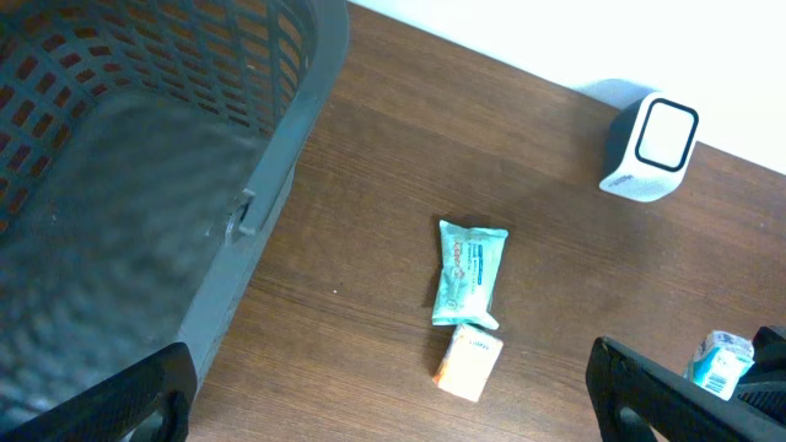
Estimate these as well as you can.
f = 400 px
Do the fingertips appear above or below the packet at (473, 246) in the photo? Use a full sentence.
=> The fingertips appear below the packet at (473, 246) in the photo.
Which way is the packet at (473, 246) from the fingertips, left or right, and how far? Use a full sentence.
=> To line the gripper up with the packet at (473, 246), it needs to move 9.7 centimeters right.
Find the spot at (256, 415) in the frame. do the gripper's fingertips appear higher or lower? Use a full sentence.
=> The gripper's fingertips are higher in the frame.
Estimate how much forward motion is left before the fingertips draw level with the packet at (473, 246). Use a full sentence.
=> Measured along the approach axis, the fingertips are short of the packet at (473, 246) by 35.7 centimeters.
